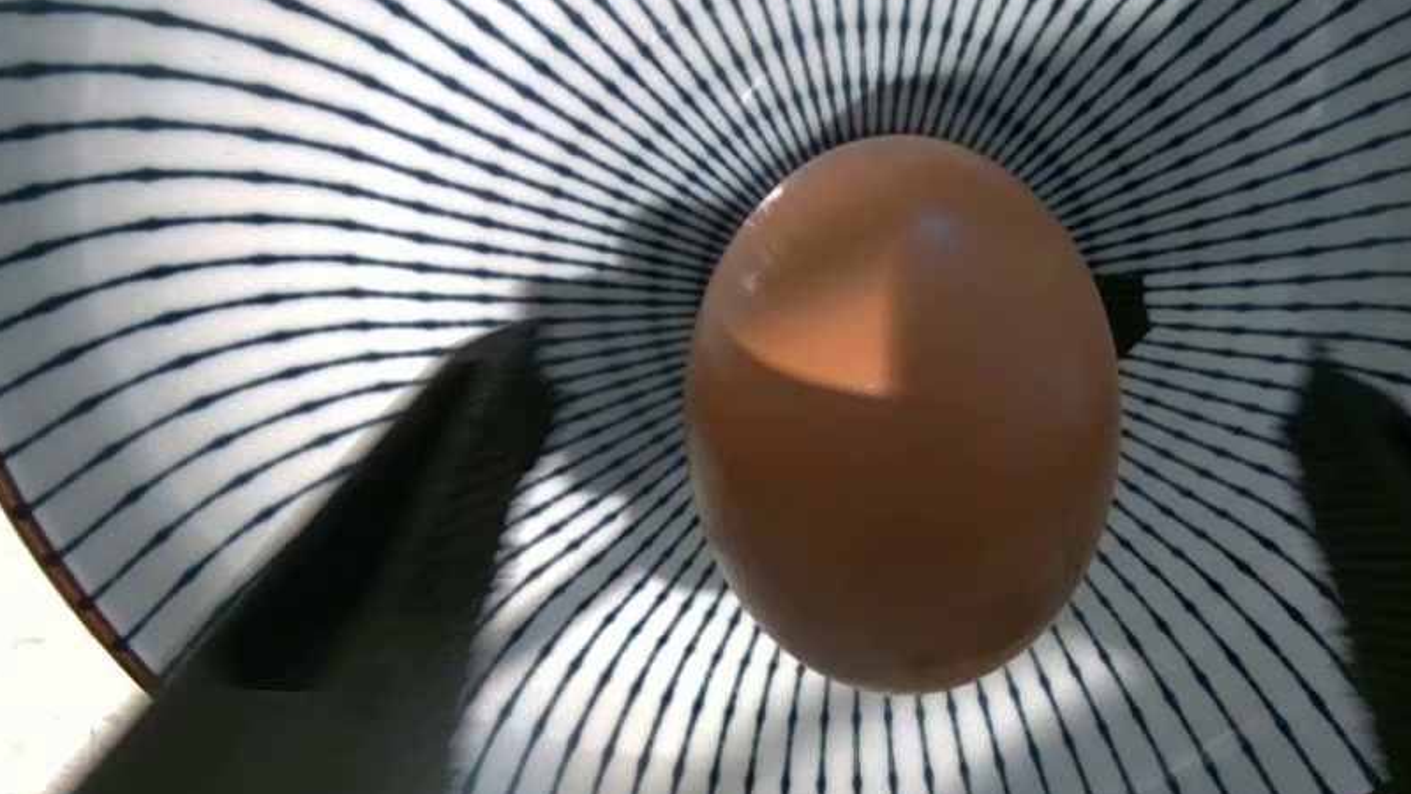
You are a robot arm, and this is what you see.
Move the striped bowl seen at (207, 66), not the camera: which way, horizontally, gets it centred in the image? right
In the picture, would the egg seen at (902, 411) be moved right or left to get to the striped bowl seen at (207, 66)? left
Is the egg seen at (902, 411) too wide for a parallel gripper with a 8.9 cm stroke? no
